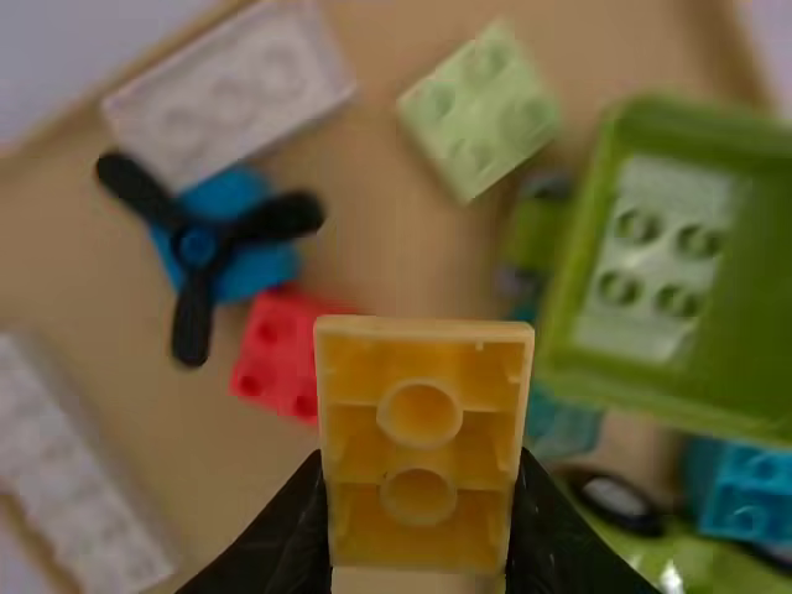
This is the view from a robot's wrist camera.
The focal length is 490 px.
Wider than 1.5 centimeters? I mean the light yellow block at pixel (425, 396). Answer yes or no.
Yes
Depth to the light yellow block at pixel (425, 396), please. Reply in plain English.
It's 7.6 centimeters away.
